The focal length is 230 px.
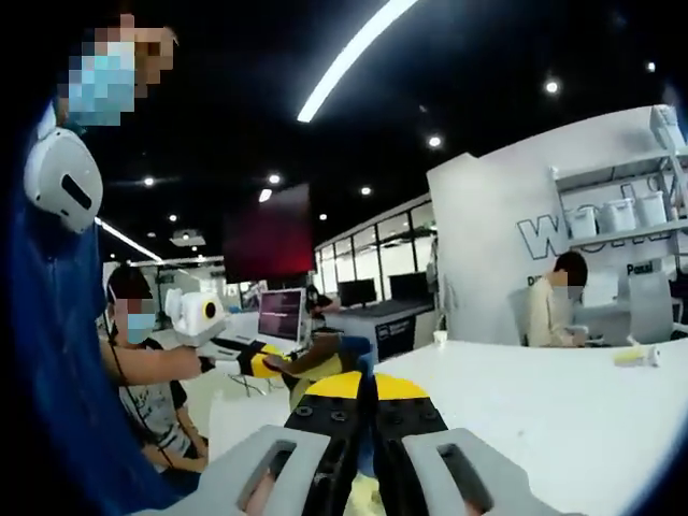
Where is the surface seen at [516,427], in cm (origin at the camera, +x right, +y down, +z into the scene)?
(37.2, 37.1, 34.1)

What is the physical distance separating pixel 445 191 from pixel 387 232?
79.79 inches

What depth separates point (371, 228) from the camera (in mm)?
5119

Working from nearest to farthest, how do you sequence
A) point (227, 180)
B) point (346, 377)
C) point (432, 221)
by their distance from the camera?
point (346, 377) → point (227, 180) → point (432, 221)

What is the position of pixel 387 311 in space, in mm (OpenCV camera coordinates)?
(363, 515, 2791)

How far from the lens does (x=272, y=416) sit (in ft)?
1.800

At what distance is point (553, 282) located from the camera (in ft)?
3.310

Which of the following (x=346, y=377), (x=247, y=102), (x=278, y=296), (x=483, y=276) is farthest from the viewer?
(x=483, y=276)

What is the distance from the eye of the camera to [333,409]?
0.235ft

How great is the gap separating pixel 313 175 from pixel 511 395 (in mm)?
3512

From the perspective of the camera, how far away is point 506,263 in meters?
2.247

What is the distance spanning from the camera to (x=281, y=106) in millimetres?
1792

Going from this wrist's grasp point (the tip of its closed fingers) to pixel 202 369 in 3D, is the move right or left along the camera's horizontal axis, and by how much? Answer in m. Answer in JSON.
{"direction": "left", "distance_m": 0.239}

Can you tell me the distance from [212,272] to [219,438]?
5.807m

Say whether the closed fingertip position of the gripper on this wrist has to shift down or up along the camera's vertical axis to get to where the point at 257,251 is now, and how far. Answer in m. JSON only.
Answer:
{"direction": "up", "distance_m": 0.140}

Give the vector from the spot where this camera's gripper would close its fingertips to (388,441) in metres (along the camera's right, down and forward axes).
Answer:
(-0.002, -0.004, -0.073)

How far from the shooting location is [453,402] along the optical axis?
0.550 m

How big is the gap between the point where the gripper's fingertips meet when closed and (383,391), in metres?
0.042

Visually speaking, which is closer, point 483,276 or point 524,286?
point 524,286

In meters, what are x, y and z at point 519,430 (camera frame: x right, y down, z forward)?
(0.372, 0.371, 0.325)

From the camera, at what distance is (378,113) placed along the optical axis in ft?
6.862

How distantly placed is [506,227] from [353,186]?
255.8 cm

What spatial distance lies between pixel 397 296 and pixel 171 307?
4.117 meters

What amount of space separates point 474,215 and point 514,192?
605 millimetres

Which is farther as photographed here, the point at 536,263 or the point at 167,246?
the point at 167,246

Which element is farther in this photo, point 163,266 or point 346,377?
point 163,266

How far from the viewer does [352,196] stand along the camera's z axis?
410.9cm
